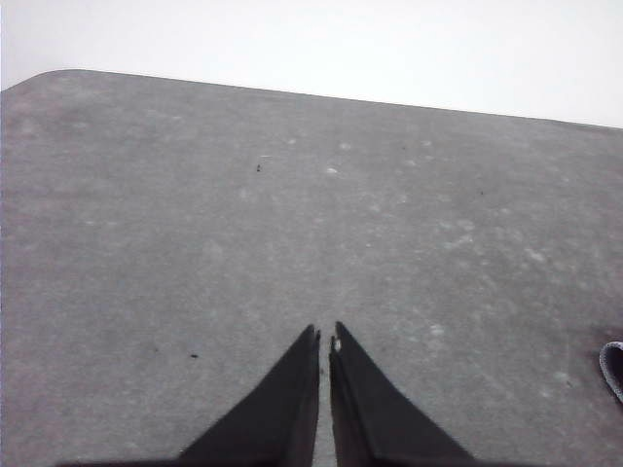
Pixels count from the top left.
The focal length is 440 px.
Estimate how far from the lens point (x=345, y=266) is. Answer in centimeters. around 34.0 cm
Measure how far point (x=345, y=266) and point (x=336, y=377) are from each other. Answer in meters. around 0.243 m
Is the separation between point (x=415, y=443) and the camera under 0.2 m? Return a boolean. true
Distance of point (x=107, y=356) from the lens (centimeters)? around 24.7 cm
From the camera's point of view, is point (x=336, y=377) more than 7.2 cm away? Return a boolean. true
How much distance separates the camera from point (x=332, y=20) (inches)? around 25.2 in
